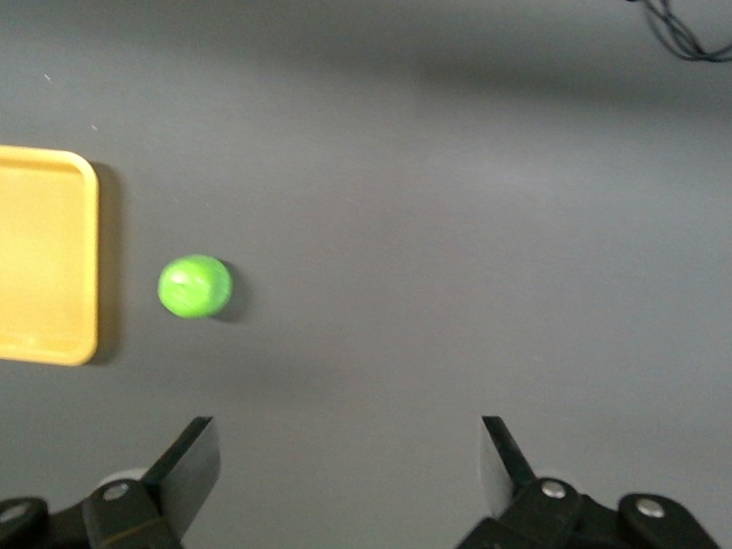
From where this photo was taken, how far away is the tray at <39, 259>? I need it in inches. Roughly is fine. About 23 in
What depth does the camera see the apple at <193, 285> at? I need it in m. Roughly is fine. About 0.50 m
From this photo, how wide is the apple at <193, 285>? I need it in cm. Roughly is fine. About 9 cm
